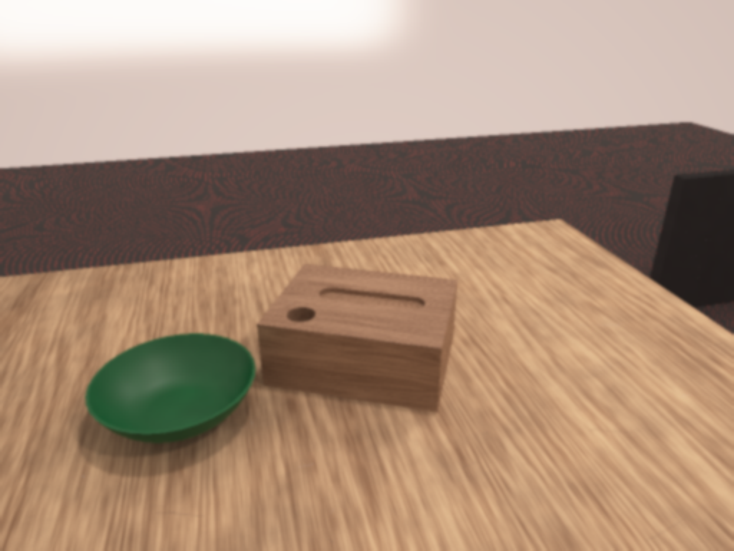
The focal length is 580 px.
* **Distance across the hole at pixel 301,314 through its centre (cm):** 3.0
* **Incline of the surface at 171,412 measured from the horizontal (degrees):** 0
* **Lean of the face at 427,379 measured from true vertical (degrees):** 0
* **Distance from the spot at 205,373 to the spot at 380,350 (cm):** 19.3
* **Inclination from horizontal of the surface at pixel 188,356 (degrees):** 51
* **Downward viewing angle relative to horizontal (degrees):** 27
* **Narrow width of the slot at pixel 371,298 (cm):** 2.7
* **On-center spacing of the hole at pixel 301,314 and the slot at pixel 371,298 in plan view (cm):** 7.8
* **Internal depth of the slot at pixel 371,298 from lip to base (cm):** 0.7
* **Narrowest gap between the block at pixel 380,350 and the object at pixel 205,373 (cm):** 0.9
